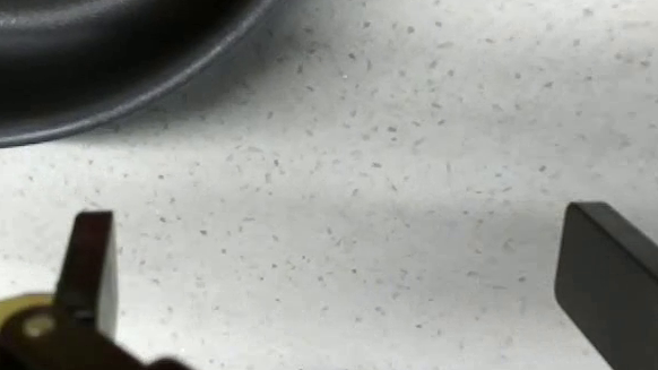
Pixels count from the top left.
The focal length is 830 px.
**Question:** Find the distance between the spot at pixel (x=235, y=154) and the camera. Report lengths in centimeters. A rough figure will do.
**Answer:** Somewhere near 32 centimeters.

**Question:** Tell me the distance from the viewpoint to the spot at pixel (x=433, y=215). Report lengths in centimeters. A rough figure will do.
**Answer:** Roughly 33 centimeters from the viewpoint.

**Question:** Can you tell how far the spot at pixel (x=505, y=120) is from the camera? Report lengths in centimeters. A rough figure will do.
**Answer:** 31 centimeters or so.

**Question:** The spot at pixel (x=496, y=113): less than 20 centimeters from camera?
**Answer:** no

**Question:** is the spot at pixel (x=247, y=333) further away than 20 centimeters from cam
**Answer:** yes

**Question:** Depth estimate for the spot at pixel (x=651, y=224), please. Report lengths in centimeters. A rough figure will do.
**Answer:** 33 centimeters or so.

